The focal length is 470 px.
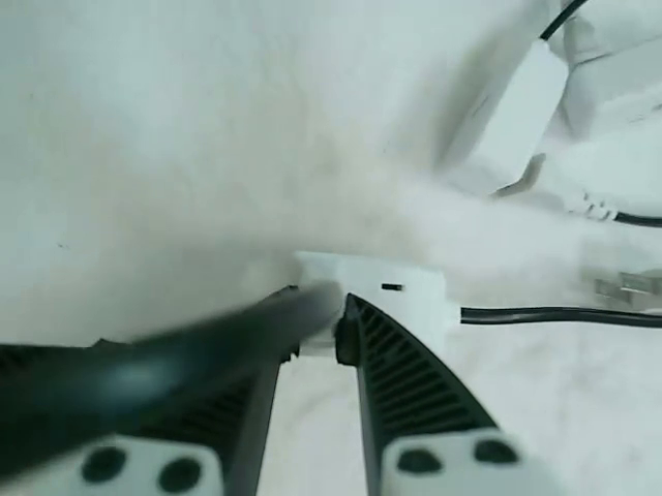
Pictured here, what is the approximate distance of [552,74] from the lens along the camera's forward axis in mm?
157

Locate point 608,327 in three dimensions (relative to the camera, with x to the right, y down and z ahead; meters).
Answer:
(0.099, 0.029, 0.174)

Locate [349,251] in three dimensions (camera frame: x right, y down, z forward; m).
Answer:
(0.002, 0.001, 0.166)

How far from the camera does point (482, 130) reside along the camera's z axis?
5.93 inches

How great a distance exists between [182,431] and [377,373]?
0.041m

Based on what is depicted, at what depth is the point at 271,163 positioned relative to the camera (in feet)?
0.552

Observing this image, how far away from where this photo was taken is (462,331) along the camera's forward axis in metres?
0.166

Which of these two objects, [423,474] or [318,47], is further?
[318,47]

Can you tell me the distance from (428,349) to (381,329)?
0.58 inches

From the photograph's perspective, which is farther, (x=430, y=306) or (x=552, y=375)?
(x=552, y=375)

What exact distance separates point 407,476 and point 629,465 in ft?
0.454

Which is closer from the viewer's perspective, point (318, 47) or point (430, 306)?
point (430, 306)

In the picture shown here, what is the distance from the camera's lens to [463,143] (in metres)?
0.159

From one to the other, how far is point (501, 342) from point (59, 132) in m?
0.171

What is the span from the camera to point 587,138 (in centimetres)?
18.0

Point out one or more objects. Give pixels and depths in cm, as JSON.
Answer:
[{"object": "white connector block", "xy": [388, 295], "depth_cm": 13.9}]

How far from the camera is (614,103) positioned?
15.9 cm

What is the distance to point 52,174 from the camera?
6.22 inches
